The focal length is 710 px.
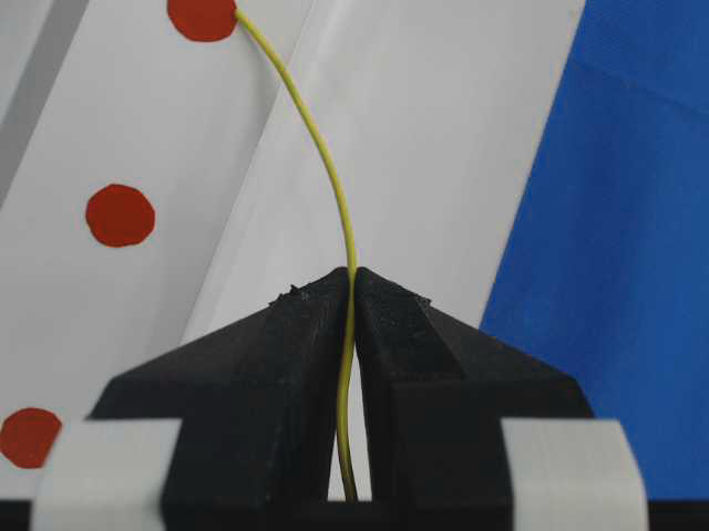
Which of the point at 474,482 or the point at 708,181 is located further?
the point at 708,181

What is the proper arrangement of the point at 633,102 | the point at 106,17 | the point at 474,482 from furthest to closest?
1. the point at 633,102
2. the point at 106,17
3. the point at 474,482

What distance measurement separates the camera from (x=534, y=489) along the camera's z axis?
6.3 centimetres

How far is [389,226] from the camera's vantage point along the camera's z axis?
216mm

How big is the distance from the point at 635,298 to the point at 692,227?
0.110ft

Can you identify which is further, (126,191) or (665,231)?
(665,231)

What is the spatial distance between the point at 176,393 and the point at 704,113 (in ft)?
0.77

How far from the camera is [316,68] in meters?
0.21

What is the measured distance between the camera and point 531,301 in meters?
0.23

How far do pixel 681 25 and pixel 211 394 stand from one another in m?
0.24

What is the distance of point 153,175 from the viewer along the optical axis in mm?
183

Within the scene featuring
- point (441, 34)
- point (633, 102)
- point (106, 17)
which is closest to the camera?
point (106, 17)

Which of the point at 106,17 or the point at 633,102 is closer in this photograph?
the point at 106,17

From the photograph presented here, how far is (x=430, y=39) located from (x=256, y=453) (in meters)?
0.18

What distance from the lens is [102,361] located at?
0.18 metres

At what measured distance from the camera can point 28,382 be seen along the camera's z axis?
17.7cm

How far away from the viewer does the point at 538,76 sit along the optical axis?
228mm

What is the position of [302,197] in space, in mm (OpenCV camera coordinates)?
(-12, -19, 210)

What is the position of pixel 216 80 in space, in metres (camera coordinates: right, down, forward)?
(-0.033, -0.048, 0.186)

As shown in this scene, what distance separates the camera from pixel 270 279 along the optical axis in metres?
0.21

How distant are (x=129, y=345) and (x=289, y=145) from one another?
74 millimetres

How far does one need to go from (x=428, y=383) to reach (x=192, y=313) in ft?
0.44

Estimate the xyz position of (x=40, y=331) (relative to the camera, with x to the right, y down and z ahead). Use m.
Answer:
(-0.076, 0.018, 0.177)
